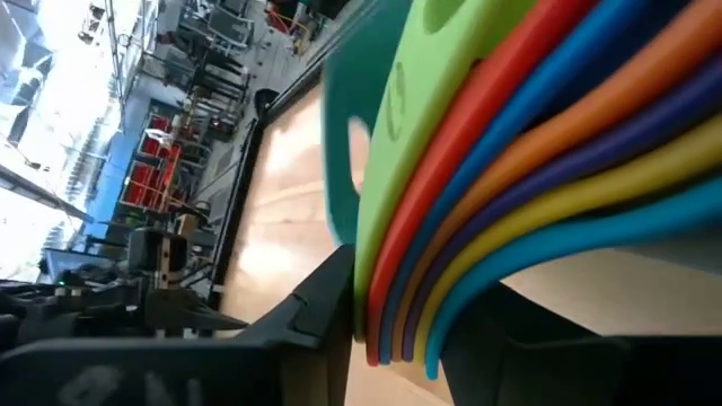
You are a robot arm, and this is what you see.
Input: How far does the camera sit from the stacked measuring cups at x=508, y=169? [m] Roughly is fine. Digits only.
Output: 0.06
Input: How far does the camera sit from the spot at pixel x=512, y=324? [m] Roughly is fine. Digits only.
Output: 0.06
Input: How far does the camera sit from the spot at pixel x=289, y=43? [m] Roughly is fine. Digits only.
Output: 4.12
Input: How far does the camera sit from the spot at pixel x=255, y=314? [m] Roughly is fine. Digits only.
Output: 0.46
